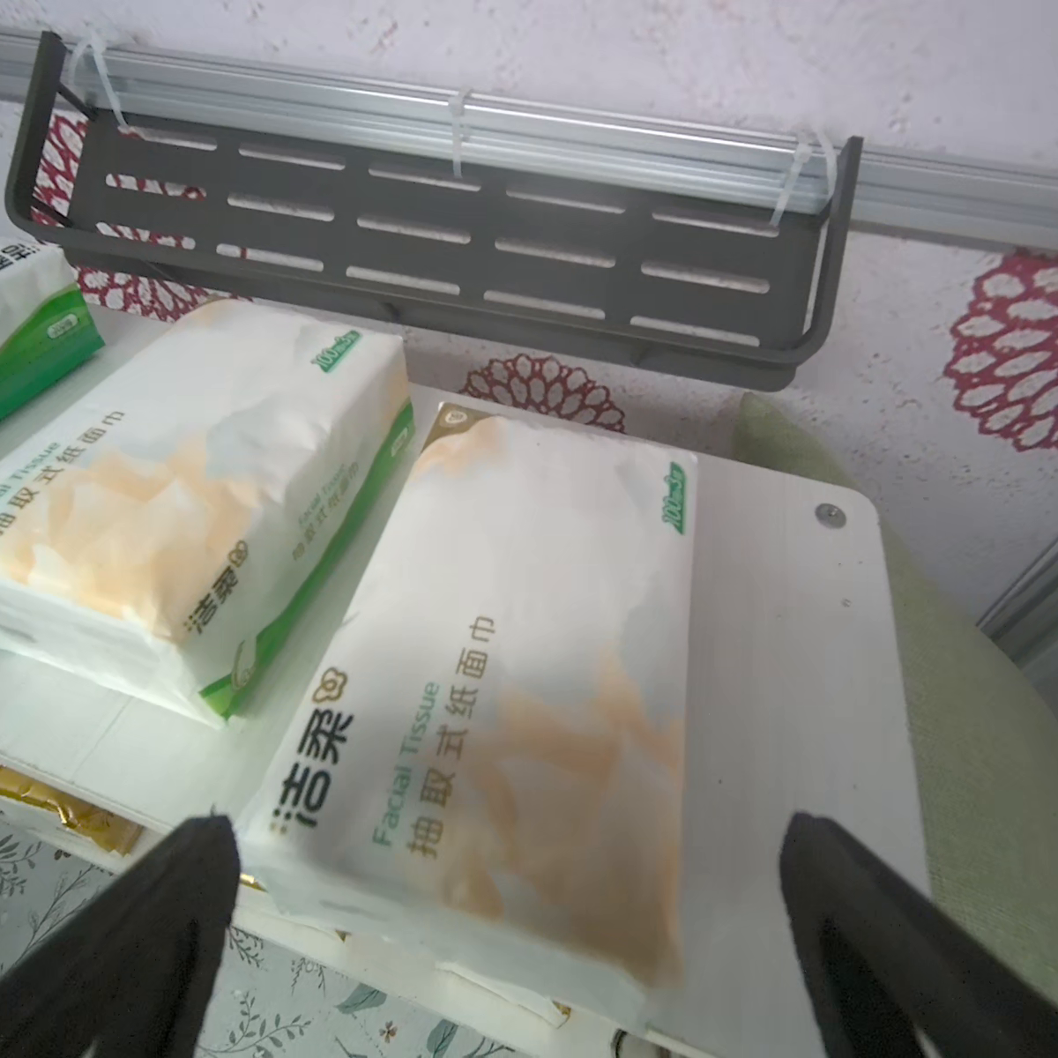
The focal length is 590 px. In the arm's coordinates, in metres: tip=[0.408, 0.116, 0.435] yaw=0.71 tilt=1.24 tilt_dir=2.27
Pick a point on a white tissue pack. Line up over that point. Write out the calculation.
White tissue pack: pixel (136, 556)
Where the gripper would land: (508, 895)
Offset right in the image ≈ -0.095 m
Offset up in the image ≈ 0.067 m
Image right, in the arm's axes = (cos(yaw), sin(yaw)) = (cos(0.71), sin(0.71)) = (0.758, 0.652)
Image up, in the arm's axes = (-sin(yaw), cos(yaw)) = (-0.652, 0.758)
Move = offset right * image right + offset up * image up = -0.095 * (0.758, 0.652) + 0.067 * (-0.652, 0.758) = (-0.116, -0.011) m
Target = tip + move = (0.408, 0.116) + (-0.116, -0.011) = (0.292, 0.105) m
Distance to move = sqrt((-0.116)^2 + (-0.011)^2) = 0.117 m
Lined up before moving (within 0.02 m)? 0.117 >= 0.02, so no
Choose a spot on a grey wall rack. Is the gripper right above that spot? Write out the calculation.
Grey wall rack: pixel (652, 280)
Where the gripper would land: (508, 895)
Offset right in the image ≈ 0.086 m
Offset up in the image ≈ 0.311 m
Image right, in the arm's axes = (cos(yaw), sin(yaw)) = (cos(0.71), sin(0.71)) = (0.758, 0.652)
Image up, in the arm's axes = (-sin(yaw), cos(yaw)) = (-0.652, 0.758)
Move = offset right * image right + offset up * image up = 0.086 * (0.758, 0.652) + 0.311 * (-0.652, 0.758) = (-0.138, 0.292) m
Target = tip + move = (0.408, 0.116) + (-0.138, 0.292) = (0.270, 0.408) m
Distance to move = sqrt((-0.138)^2 + 0.292^2) = 0.323 m
Lined up (within 0.02 m)? 0.323 >= 0.02, so no
